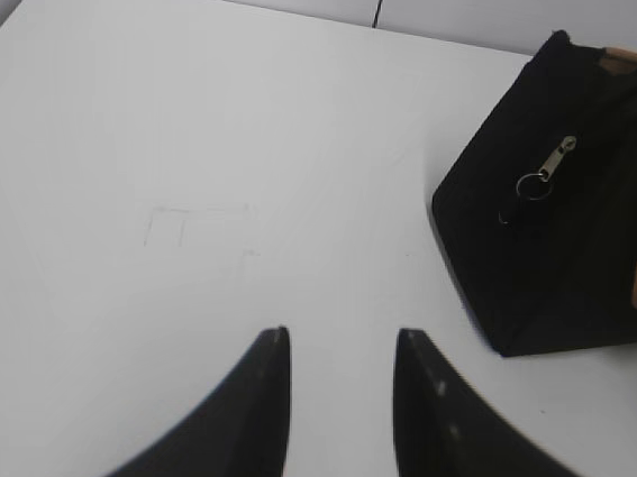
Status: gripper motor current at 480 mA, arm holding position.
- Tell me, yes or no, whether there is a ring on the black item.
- Yes, there is a ring on it.
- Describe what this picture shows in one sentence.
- A black, bag-like item with a metal ring and clasp lies at the right of a white surface, with two dark gripper fingers reaching in from the bottom.
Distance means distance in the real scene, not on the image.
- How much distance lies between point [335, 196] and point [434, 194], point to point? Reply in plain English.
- About 9.1 cm.
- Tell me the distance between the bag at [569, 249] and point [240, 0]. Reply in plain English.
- It's about 53.2 cm.
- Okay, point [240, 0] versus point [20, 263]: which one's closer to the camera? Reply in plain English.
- Point [20, 263], I think.
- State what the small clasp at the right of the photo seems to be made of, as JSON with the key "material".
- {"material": "metal"}
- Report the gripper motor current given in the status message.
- 480 mA
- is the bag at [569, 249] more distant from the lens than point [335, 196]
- No.
